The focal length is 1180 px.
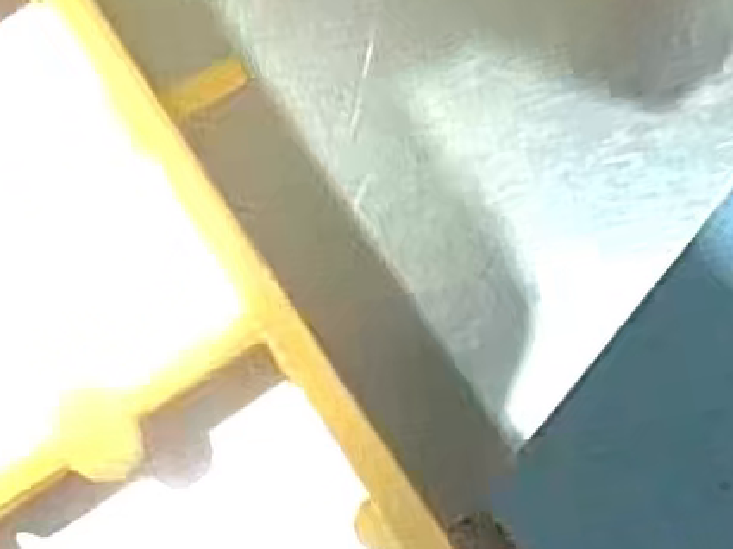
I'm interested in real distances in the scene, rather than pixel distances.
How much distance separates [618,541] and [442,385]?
0.337ft

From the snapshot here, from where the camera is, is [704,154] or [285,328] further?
[704,154]

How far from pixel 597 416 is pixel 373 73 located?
0.614 feet

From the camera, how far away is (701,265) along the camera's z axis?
1.793ft

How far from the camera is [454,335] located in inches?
21.75

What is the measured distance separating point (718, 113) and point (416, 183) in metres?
0.14

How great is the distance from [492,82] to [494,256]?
8.0 centimetres

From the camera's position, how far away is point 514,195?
549 millimetres

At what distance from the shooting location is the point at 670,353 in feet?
1.80

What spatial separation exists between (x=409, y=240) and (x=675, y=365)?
0.13 metres

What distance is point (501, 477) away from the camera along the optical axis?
557 millimetres

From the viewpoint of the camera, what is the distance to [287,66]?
0.54m

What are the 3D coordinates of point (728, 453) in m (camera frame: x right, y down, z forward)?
(0.156, 0.077, 0.538)

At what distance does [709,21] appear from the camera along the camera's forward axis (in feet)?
1.81

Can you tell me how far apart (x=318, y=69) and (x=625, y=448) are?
22.1 cm

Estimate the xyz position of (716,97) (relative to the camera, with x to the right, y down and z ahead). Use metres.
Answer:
(0.156, -0.080, 0.542)

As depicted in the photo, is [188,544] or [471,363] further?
[471,363]

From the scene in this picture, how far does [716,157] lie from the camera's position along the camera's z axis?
54.6 centimetres

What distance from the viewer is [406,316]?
0.55 meters

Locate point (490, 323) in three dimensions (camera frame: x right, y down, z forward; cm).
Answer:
(5.7, 2.2, 55.4)

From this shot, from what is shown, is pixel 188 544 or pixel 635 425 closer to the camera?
pixel 188 544
